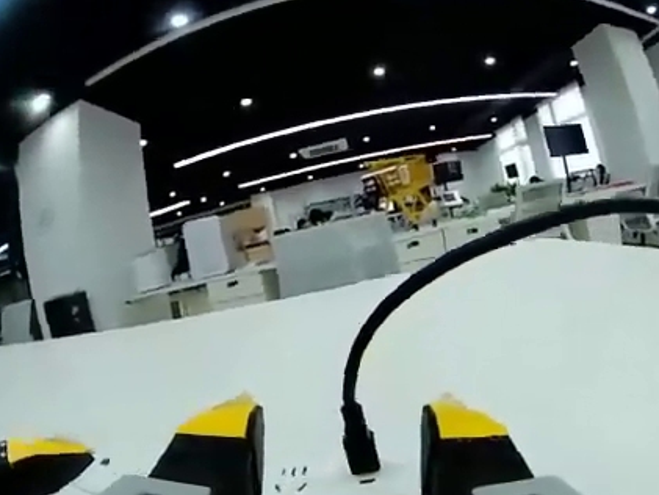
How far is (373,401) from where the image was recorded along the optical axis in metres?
0.251

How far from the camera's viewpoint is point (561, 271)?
17.61 inches

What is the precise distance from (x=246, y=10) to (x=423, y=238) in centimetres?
211.0

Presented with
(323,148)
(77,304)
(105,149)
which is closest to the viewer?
(77,304)

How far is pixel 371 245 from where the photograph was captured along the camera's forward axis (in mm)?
1240

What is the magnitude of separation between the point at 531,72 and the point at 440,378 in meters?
5.350

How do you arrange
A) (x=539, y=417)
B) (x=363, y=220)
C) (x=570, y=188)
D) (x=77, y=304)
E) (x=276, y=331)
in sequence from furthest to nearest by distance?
(x=570, y=188) → (x=77, y=304) → (x=363, y=220) → (x=276, y=331) → (x=539, y=417)

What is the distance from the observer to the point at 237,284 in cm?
213.9

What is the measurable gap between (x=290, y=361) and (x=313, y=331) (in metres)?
0.113

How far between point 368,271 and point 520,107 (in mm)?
5050

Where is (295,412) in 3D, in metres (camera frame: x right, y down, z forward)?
(-0.030, 0.141, 0.258)

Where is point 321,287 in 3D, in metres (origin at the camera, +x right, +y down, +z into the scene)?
(-0.030, 0.150, 1.238)

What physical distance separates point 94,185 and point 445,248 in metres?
2.834

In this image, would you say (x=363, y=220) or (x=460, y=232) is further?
(x=460, y=232)

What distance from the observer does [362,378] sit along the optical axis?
30.1 centimetres

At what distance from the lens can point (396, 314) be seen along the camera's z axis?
483 millimetres

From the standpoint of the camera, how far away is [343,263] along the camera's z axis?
1243 millimetres

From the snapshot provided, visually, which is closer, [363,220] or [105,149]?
[363,220]

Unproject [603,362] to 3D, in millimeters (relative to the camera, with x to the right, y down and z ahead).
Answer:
(214, 91, 182)

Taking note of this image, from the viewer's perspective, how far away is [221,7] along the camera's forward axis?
2088 mm

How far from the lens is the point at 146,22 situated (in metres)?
1.940

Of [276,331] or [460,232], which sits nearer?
[276,331]

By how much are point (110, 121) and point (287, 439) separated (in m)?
3.408
